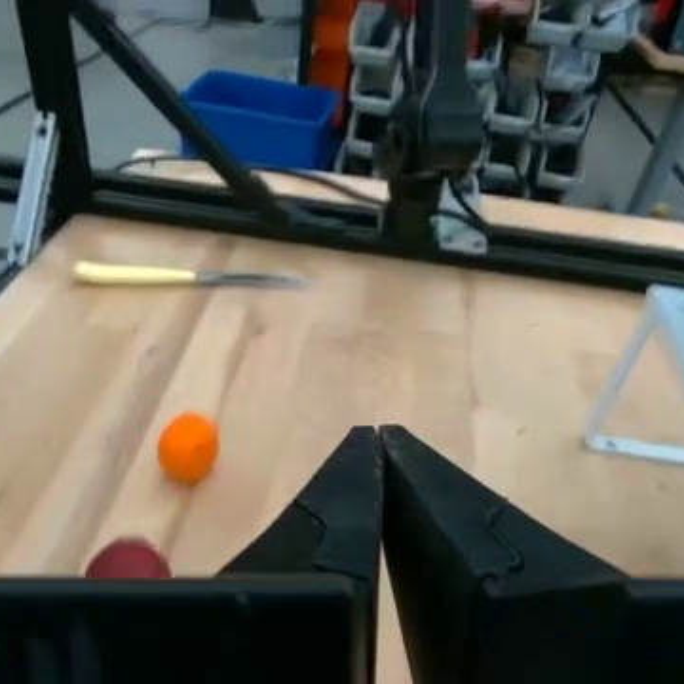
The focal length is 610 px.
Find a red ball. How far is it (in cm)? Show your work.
Position in the image: (128, 559)
Edges: (92, 558), (164, 558)
Apparent size = 164 - 92 = 72 px
True size ~ 3.7 cm
Distance = focal length * true size / apparent size = 610 * 3.7 / 72 = 31.3 cm
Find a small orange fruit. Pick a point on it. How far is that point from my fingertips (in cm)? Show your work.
Where the fingertips would meet: pixel (373, 449), depth ~ 10.9 cm
Small orange fruit: pixel (190, 434), depth ~ 39.1 cm
Forward = object depth - fingertip depth = 39.1 - 10.9 = 28.2 cm
Right of the fingertips ~ -8.9 cm
Down from the fingertips ~ 3.9 cm
Total distance = sqrt(forward**2 + right**2 + down**2) = sqrt(28.2**2 + (-8.9)**2 + 3.9**2) = 29.8 cm
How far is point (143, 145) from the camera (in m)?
2.850
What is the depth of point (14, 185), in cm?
66.8
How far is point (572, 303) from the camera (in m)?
0.609
